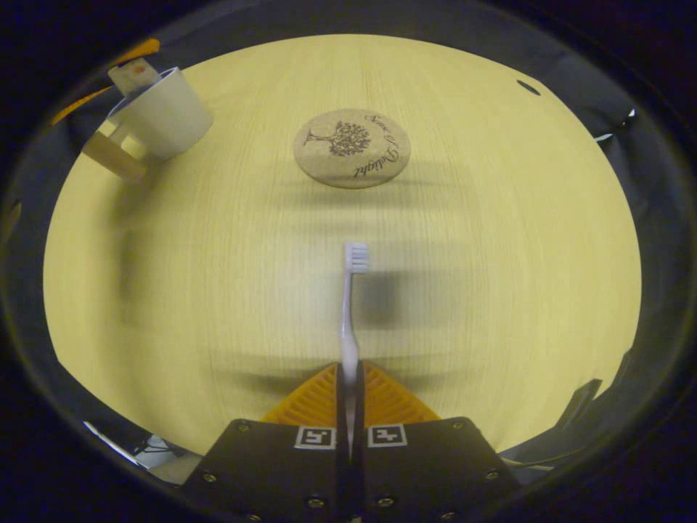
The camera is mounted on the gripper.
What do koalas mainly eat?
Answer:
Eucalyptus leaves
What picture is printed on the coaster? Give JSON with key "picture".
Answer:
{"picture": "tree"}
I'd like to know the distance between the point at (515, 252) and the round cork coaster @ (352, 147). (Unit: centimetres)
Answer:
16.0 centimetres
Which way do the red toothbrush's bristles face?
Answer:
The toothbrush is white, not red, and its bristles face right.
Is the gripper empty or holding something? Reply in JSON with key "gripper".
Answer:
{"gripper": "holding something"}
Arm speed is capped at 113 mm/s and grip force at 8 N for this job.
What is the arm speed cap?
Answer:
The arm speed is capped at 113 mm/s.
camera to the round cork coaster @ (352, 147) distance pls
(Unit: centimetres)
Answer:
16.5 centimetres
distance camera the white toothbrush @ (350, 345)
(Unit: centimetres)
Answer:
14.1 centimetres
